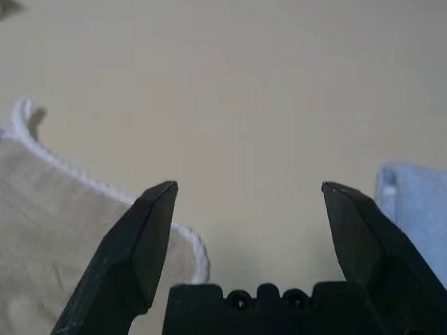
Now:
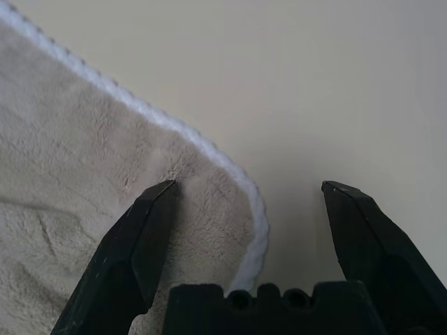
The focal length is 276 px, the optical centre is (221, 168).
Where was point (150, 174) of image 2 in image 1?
hidden
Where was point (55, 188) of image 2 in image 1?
[67, 244]
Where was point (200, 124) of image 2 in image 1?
hidden
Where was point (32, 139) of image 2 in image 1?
[54, 216]
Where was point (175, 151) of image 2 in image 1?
hidden
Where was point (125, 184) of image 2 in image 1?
hidden
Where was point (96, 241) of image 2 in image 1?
hidden
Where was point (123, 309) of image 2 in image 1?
on the gripper
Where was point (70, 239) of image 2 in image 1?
[74, 276]
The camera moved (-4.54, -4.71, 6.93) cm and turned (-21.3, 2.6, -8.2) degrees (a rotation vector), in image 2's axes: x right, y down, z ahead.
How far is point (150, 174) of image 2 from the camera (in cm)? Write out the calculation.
Match in image 1: hidden, so can't triangulate
Depth ≈ 14.2 cm
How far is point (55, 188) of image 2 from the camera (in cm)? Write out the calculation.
Match in image 1: (67, 244)
Lens distortion: small
Corrected for the turn = (67, 244) rotated by (21.3, -2.6, 8.2) degrees = (51, 117)
Disparity in y = 117 - 188 = -71 px
Pixels from centre = 117 - 168 = -51 px
Depth = (focal length · move down - pixels from centre · move ahead) / disparity = (276 · (-4.71) - (-51) · 6.93) / (-71) = (-1299.96 - (-353.43)) / (-71) = -946.53 / (-71) = 13.3 cm
